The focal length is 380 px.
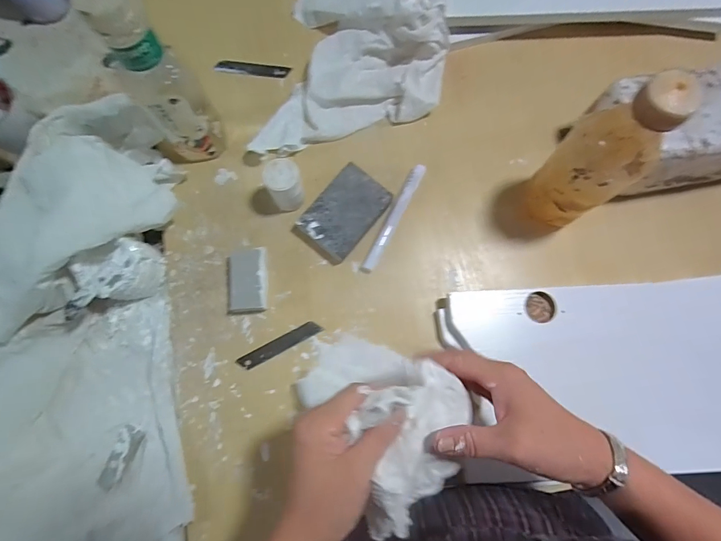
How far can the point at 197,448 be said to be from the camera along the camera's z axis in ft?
1.33

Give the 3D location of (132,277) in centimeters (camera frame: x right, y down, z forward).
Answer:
(-23.9, 0.7, 40.0)

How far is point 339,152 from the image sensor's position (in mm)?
478

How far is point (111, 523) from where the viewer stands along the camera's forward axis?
15.86 inches

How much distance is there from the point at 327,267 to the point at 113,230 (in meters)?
0.22

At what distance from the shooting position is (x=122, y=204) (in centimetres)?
39.8

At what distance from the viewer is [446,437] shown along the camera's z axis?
0.888 ft

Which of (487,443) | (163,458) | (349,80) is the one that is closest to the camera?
(487,443)

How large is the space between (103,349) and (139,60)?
31.1cm

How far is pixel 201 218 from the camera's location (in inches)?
18.03

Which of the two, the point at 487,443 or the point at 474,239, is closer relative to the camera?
the point at 487,443

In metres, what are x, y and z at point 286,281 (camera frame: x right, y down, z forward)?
(-0.086, 0.013, 0.445)

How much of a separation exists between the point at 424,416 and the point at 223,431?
0.24m

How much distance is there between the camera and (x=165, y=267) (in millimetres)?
443

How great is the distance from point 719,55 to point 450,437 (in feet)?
2.23

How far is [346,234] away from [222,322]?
0.17 meters

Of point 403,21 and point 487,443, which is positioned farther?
point 403,21

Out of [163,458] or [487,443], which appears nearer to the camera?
[487,443]

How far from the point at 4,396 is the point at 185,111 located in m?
0.37

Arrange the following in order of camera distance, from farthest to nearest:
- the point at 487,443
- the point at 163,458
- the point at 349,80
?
the point at 349,80, the point at 163,458, the point at 487,443

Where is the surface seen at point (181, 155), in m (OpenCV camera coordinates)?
(-0.211, -0.137, 0.451)

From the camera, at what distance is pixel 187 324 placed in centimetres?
43.1

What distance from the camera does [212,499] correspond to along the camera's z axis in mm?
395
